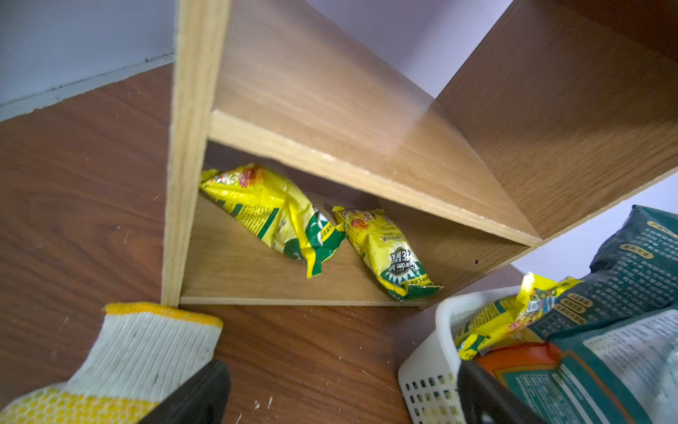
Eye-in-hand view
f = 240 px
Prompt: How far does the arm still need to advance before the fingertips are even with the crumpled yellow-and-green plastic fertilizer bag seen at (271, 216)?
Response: Still 0.151 m.

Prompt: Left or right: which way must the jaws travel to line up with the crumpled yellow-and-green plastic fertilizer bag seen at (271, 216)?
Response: Pretty sure it's left.

